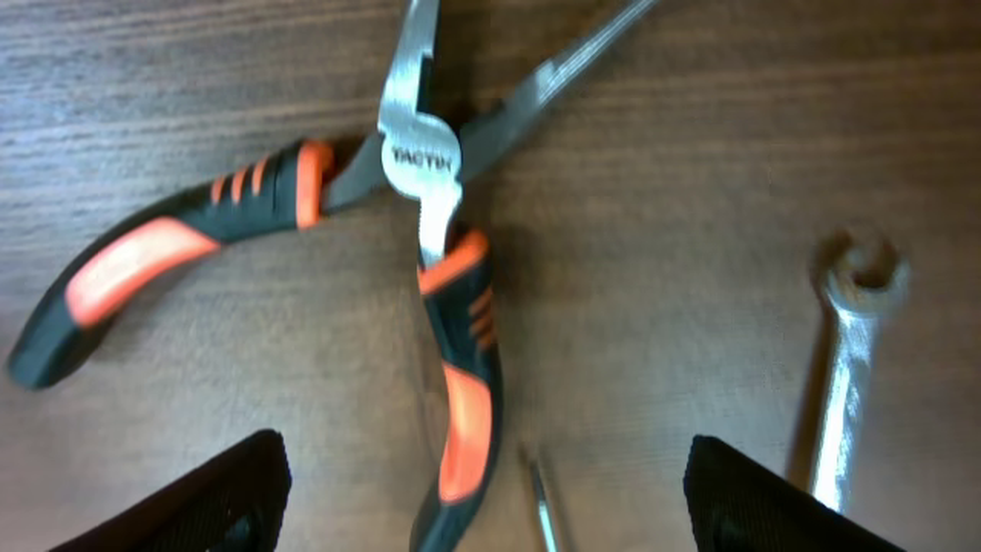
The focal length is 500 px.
Q: In the camera image, with column numbers increasing leftward, does the small wrench near [863, 301] have a smaller or larger column number than the gripper?
A: Smaller
Q: Would pulling the orange-and-black tool handle near [261, 200] toward the small wrench near [863, 301] mean dragging it to the right in the image?
A: Yes
